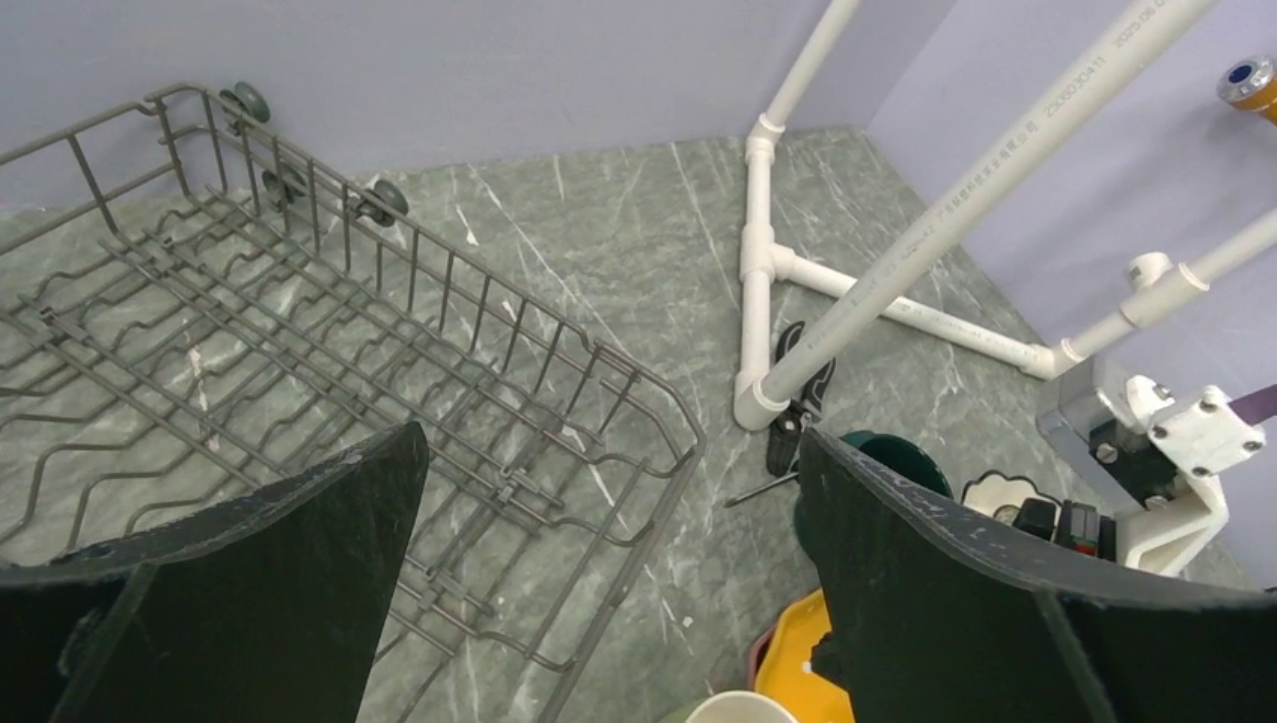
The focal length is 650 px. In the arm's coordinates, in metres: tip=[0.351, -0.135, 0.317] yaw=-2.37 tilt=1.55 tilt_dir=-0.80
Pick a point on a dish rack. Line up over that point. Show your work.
Dish rack: at (246, 320)
Where the gripper would land: (464, 695)
Error right in the image: about -0.191 m
Error up in the image: about 0.219 m
Image right, in the arm's axes = (cos(yaw), sin(yaw)) = (cos(-2.37), sin(-2.37)) = (-0.717, -0.697)
Image up, in the arm's axes = (-sin(yaw), cos(yaw)) = (0.697, -0.717)
Move = error right * image right + error up * image up = -0.191 * (-0.717, -0.697) + 0.219 * (0.697, -0.717) = (0.290, -0.024) m
Goal = tip + move = (0.351, -0.135) + (0.290, -0.024) = (0.641, -0.159) m
Distance to move = sqrt(0.290^2 + (-0.024)^2) = 0.291 m
Lined up before the move (within 0.02 m)? 0.291 >= 0.02, so no
